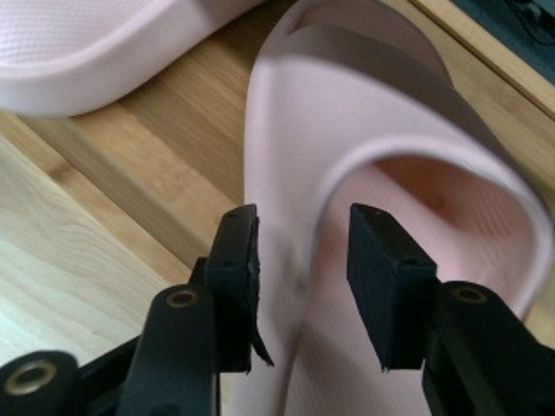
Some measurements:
* **depth at the point at <198, 195>:** 160 millimetres
* **depth at the point at <202, 151>:** 169 millimetres
* **depth at the point at <122, 123>:** 162 millimetres
* **depth at the point at <238, 181>:** 169 millimetres
* **depth at the point at <202, 364>:** 54 millimetres
* **depth at the point at <514, 19>:** 1572 millimetres
* **the point at <39, 132> observed depth:** 335 millimetres
